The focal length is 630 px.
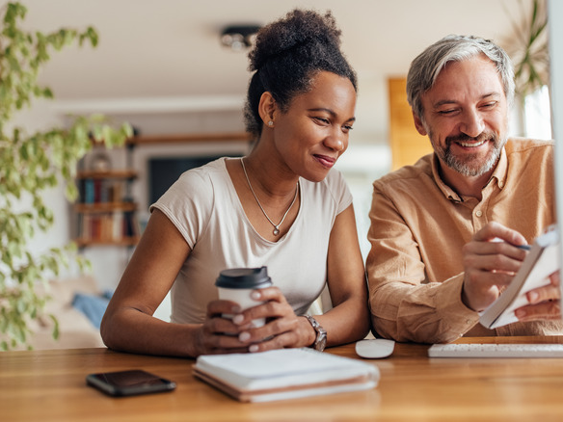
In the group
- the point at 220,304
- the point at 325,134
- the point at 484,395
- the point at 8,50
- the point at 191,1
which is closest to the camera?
the point at 484,395

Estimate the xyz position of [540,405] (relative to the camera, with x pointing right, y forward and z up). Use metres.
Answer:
(0.30, 0.74, -0.23)

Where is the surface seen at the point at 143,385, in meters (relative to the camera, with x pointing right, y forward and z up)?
(-0.19, 0.85, -0.24)

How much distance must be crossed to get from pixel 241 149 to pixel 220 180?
6.06m

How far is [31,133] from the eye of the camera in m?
6.51

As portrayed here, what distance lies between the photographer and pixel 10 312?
104 inches

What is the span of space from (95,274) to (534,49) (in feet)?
17.7

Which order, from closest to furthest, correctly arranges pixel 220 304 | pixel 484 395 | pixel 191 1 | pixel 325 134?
pixel 484 395 < pixel 220 304 < pixel 325 134 < pixel 191 1

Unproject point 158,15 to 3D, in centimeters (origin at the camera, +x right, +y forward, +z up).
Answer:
(-88, 451, 140)

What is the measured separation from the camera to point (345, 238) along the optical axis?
1.57 meters

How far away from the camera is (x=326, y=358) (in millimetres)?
871

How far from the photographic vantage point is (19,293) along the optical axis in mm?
2699

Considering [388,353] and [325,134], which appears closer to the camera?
[388,353]

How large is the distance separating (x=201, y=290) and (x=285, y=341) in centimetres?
47

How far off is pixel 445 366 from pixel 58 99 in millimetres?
6680

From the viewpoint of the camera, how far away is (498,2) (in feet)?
14.8

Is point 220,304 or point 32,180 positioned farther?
point 32,180

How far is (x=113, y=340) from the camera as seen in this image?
49.6 inches

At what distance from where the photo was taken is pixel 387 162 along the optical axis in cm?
788

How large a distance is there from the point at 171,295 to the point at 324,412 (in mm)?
990

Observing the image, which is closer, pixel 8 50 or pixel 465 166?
pixel 465 166

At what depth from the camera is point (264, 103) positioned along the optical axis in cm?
159

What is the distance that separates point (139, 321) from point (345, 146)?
65cm
